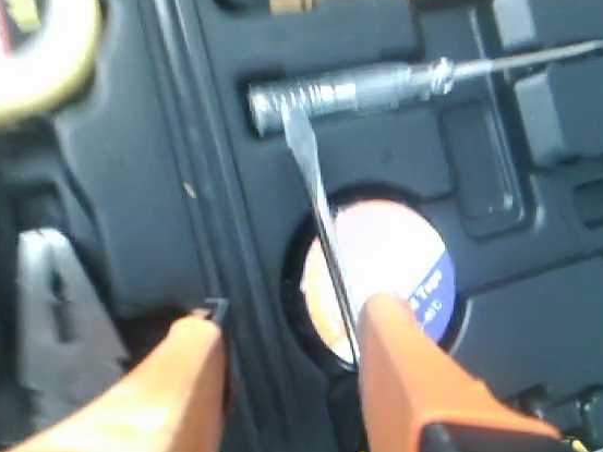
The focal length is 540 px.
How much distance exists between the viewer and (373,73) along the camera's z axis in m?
0.16

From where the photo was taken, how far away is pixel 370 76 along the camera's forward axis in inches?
6.44

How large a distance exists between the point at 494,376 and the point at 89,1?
0.16 meters

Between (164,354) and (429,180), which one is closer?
(164,354)

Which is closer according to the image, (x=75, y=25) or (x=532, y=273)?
(x=75, y=25)

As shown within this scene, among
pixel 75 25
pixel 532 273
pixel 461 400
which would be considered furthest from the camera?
pixel 532 273

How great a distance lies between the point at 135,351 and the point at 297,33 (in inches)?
4.03

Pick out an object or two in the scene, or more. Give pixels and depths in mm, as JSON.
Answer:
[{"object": "slim metal screwdriver", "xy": [369, 89], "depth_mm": 163}, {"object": "case", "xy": [565, 303], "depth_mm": 180}]

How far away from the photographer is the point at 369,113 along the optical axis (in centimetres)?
16.5

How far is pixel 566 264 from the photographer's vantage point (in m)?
0.18

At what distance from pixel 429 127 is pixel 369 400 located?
0.10 metres

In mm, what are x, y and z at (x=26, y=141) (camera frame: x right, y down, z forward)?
(-73, -23, 142)

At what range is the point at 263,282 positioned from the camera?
0.499ft

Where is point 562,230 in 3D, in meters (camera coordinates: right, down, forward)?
(0.089, 0.001, 0.185)

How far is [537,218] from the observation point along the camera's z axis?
7.20 inches

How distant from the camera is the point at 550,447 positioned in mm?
69

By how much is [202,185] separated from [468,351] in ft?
0.31

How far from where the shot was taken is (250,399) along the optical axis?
0.15 m
